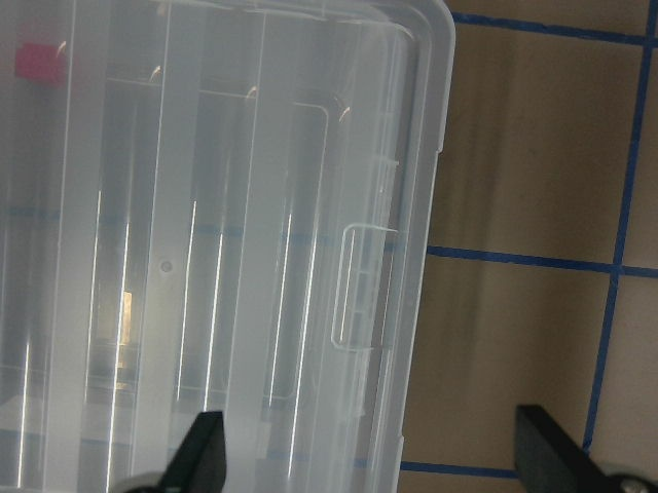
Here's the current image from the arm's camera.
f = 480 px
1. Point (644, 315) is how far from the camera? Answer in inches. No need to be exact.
Around 20 inches.
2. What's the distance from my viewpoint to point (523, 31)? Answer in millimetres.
I'd estimate 481 millimetres.
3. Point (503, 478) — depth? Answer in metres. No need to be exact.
Close to 0.53 metres.
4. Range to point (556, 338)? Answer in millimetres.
Depth: 513 millimetres.
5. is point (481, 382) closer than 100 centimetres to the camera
Yes.
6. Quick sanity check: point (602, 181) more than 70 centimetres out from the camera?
No.
